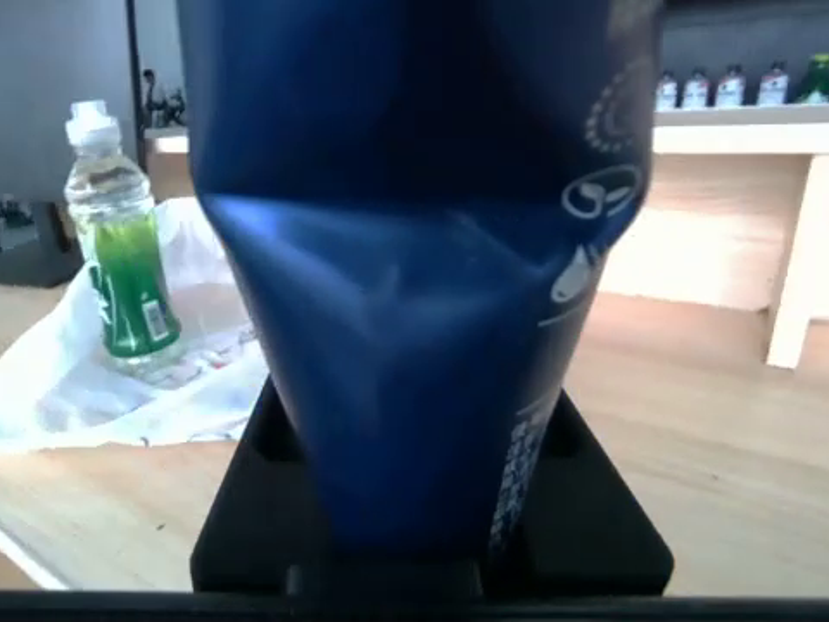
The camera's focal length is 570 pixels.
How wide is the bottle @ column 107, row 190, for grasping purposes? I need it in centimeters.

Around 6.5 cm across.

